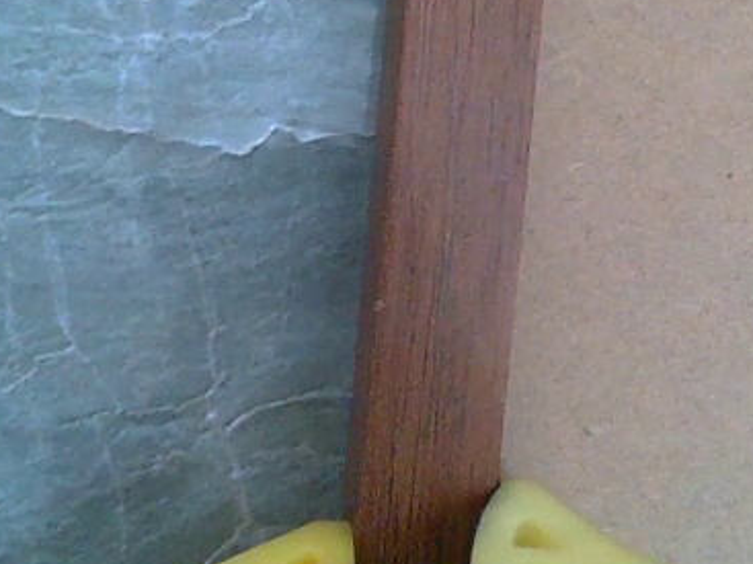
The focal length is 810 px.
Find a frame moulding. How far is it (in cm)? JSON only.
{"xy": [450, 169], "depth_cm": 8.9}
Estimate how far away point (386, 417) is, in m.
0.088
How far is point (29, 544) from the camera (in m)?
0.094
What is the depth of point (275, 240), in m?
0.097
